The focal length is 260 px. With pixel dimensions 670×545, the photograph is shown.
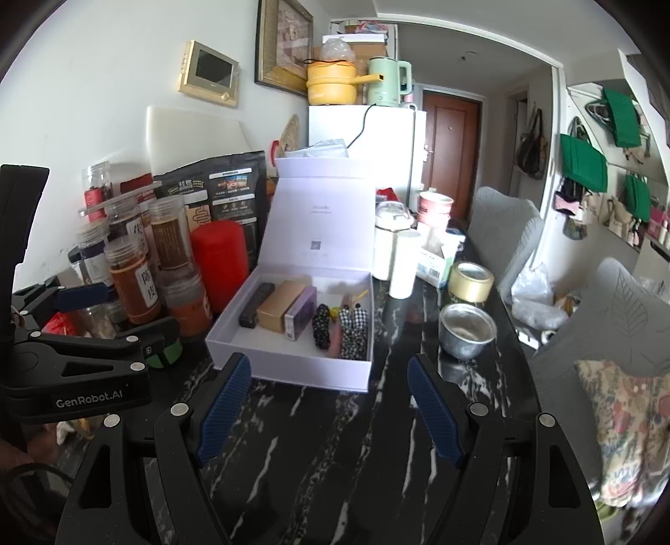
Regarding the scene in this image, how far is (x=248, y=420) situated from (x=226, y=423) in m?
0.230

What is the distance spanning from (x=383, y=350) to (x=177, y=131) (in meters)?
0.626

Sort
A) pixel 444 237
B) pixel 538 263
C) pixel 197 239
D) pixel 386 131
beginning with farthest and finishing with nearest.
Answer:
pixel 538 263
pixel 386 131
pixel 444 237
pixel 197 239

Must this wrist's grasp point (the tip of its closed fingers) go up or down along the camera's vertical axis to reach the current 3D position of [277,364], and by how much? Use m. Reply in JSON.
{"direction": "down", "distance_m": 0.062}

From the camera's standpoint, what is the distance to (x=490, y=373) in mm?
332

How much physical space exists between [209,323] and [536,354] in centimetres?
71.5

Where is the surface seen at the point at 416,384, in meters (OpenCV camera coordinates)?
(0.040, 0.045, 0.107)

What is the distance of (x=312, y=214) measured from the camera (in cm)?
51.8

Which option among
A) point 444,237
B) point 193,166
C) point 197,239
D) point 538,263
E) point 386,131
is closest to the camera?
point 197,239

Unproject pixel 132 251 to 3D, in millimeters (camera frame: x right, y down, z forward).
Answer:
(-250, -44, 257)

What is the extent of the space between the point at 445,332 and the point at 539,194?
197.7 cm

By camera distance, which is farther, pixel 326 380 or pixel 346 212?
pixel 346 212

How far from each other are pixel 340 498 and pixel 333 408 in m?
0.120

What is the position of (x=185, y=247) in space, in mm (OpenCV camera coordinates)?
(-214, -57, 338)

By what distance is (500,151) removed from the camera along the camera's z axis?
2275 mm

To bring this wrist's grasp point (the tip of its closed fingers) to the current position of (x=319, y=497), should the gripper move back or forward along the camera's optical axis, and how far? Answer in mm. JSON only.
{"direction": "forward", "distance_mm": 69}

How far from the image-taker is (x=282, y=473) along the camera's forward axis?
221 millimetres

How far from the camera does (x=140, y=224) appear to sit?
1.005 feet

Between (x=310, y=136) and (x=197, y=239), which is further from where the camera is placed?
(x=310, y=136)

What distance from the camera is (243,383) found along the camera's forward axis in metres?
0.105

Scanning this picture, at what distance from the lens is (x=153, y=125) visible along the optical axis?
37.1 centimetres

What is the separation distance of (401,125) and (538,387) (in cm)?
103.2

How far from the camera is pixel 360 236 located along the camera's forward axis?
0.494 m

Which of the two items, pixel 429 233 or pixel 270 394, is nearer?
pixel 270 394

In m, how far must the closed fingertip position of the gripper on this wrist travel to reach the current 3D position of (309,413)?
0.203

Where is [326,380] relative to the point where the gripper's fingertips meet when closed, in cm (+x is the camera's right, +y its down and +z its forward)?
(-0.4, 8.6, 18.9)

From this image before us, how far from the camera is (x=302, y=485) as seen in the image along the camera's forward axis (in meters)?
0.210
